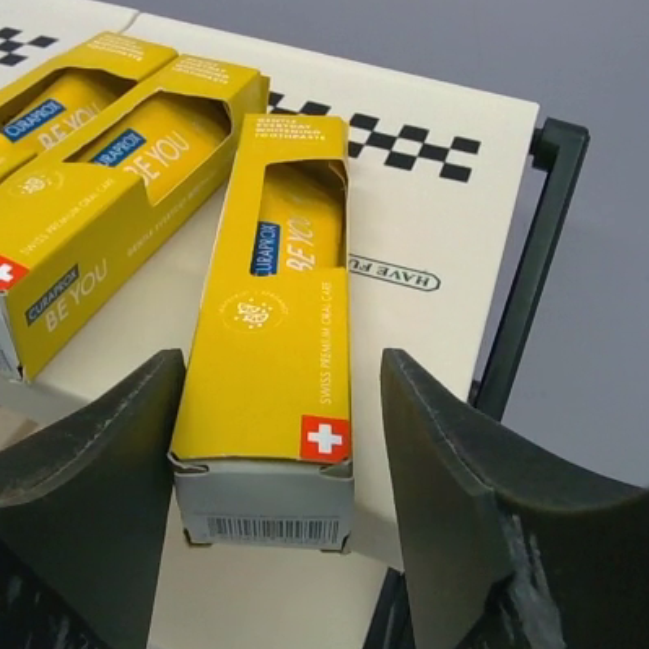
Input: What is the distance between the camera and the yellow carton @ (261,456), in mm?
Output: 125 mm
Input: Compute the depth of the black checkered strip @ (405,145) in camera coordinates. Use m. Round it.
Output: 0.29 m
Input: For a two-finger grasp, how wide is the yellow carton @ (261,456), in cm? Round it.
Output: 4 cm
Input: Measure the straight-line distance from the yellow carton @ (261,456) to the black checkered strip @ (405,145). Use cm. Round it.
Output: 20 cm
